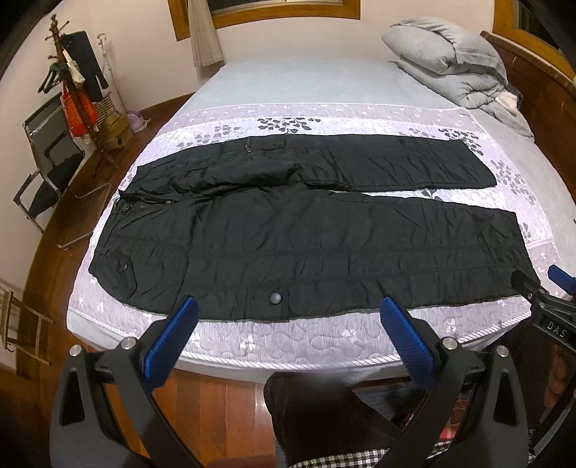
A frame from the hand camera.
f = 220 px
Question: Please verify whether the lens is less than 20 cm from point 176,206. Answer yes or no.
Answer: no

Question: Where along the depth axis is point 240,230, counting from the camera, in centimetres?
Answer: 34.9 cm or so.

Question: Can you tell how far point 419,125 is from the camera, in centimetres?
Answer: Around 56.4 cm.

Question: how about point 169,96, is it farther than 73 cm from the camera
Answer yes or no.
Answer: yes

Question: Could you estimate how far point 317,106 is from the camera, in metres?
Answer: 0.642 m from the camera.

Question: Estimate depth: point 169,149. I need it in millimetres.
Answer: It's about 541 mm away.

